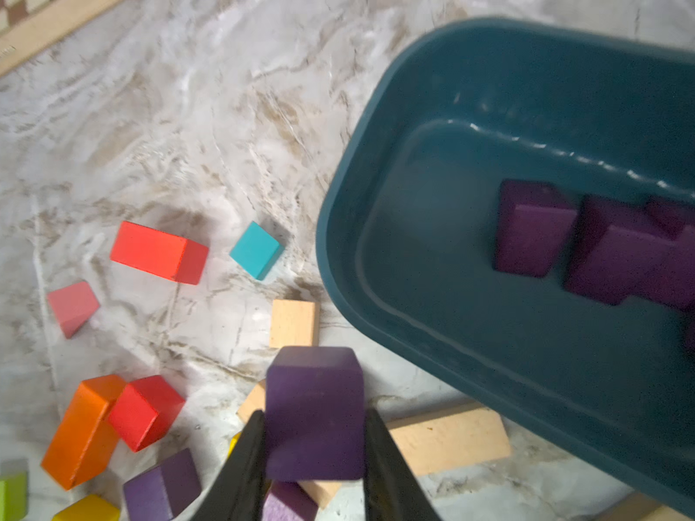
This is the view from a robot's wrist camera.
Operator: From the viewpoint of this shot, is the storage bin at (x=373, y=157) under 0.1 m away?
Robot: No
Operator: How much further away from here is the spot at pixel (x=91, y=180) than the spot at pixel (x=61, y=471)? A rough figure will do. Tell me briefly.
Robot: 0.07 m farther.
Operator: Work out how far the bench at (x=184, y=112) is from the camera's viewpoint. A rough figure will do. Tell me briefly.
Robot: Roughly 0.25 m from the viewpoint.
Operator: farther from camera: the spot at pixel (x=451, y=255) than the spot at pixel (x=50, y=147)?
Robot: No
Operator: Estimate depth: the spot at pixel (x=441, y=70). A rough figure will do. Answer in a sentence.
Robot: That's 0.18 m.
Operator: camera to the spot at pixel (x=106, y=357) distance pls
A rough figure will do. Answer in a sentence.
Robot: It's 0.22 m away.
